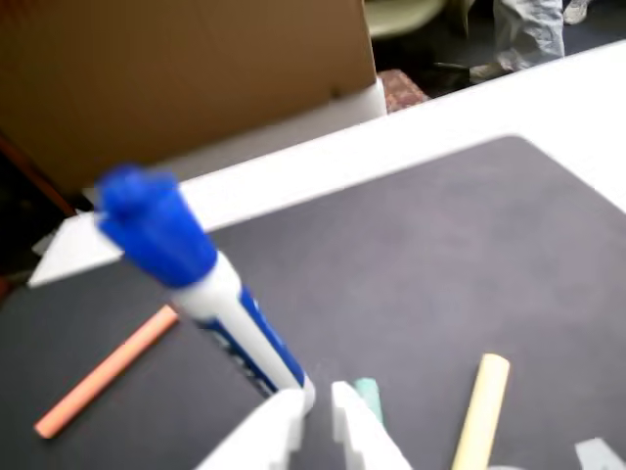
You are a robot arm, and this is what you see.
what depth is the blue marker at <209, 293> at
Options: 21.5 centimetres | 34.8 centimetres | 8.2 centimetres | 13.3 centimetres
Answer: 8.2 centimetres
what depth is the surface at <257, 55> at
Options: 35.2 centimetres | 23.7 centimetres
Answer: 35.2 centimetres
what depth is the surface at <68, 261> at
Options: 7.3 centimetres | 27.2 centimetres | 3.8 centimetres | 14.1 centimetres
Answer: 27.2 centimetres
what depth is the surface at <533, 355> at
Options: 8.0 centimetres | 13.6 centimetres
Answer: 13.6 centimetres
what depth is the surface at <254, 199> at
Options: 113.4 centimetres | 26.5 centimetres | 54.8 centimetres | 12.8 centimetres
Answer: 26.5 centimetres
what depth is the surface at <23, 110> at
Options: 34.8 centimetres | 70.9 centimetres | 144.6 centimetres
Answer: 34.8 centimetres
